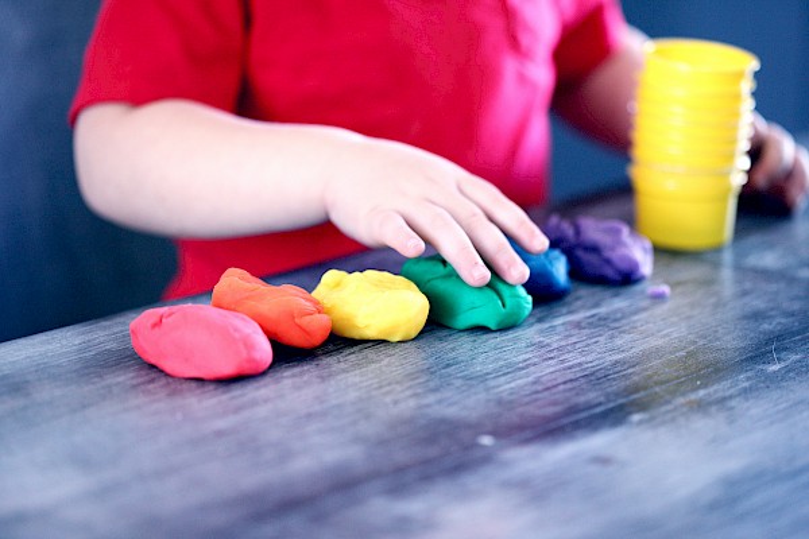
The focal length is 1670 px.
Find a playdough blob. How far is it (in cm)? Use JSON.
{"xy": [201, 342], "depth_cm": 73.7}
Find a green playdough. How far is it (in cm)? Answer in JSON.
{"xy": [467, 297], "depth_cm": 79.4}
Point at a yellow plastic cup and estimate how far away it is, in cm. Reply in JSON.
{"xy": [695, 128], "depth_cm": 91.8}
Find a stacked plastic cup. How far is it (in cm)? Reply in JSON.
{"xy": [692, 142], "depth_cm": 92.2}
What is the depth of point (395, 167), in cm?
84.4
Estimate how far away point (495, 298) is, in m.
0.790
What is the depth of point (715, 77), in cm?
90.8
